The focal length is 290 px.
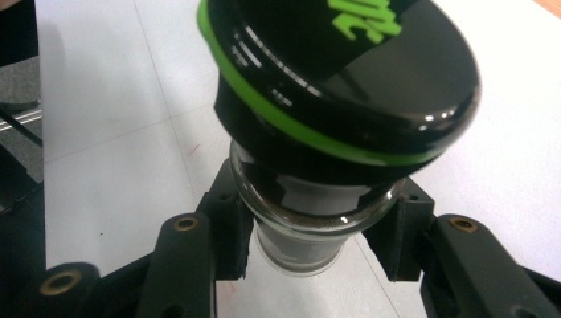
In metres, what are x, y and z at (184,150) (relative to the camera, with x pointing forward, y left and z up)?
(0.230, 0.076, 0.008)

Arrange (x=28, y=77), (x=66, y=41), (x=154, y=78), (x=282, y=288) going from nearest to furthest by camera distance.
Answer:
(x=282, y=288) < (x=154, y=78) < (x=66, y=41) < (x=28, y=77)

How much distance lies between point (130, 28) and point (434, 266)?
346mm

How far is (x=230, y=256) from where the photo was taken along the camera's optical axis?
0.076m

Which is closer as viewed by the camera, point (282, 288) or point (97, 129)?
point (282, 288)

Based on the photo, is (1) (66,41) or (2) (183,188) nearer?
(2) (183,188)

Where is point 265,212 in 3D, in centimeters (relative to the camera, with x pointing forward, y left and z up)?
(7.1, 0.3, -1.3)

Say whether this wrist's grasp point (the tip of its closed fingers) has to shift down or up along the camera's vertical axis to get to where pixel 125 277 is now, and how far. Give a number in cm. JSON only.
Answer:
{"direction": "down", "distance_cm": 1.8}

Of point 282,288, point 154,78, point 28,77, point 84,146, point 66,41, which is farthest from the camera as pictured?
point 28,77

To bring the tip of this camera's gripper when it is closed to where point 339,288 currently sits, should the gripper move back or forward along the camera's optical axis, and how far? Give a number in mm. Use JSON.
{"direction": "forward", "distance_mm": 65}

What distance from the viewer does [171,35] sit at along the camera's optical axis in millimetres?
296

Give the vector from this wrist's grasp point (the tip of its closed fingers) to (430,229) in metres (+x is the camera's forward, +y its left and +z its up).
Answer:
(-0.038, -0.030, -0.010)

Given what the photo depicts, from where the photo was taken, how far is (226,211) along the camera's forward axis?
0.074m

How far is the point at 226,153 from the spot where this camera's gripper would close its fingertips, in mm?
126

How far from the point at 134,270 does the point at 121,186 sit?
177mm

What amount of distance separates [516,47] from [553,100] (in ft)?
0.211

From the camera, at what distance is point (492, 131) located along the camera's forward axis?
224mm

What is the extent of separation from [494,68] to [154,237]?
316 mm

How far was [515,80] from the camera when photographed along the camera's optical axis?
248 mm

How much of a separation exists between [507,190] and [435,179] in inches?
1.89

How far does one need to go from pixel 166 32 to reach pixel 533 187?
1.141 ft

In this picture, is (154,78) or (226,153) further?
(154,78)

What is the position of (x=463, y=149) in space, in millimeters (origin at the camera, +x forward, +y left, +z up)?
(218, -141, 8)

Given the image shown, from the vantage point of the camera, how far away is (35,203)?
32.9cm

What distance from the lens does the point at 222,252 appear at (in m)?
0.075

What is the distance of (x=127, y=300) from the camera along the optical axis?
6.0 cm

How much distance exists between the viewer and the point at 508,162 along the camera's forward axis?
21.1 centimetres
